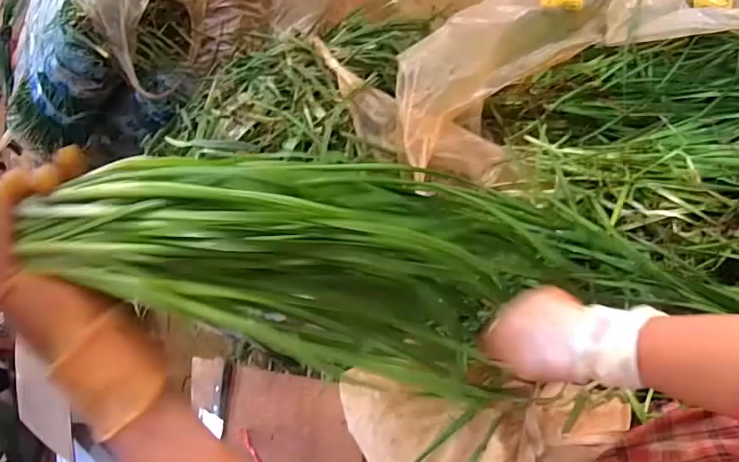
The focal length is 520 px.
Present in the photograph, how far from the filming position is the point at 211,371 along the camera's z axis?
78.1 cm

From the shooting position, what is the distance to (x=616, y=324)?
0.314 metres

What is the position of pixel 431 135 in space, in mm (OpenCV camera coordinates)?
(77, -122, 658)

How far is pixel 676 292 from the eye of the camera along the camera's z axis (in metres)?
0.499

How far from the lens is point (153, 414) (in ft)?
0.800

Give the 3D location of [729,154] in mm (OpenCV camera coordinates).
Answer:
(457, -106, 544)

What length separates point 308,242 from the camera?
291 mm

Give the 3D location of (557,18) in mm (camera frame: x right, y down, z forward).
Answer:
(260, -319, 682)

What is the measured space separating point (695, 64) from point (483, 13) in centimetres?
31.7

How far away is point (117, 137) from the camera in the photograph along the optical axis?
1.135 m

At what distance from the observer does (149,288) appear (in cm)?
24.2

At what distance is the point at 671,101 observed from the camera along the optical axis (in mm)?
603

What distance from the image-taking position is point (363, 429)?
477 millimetres
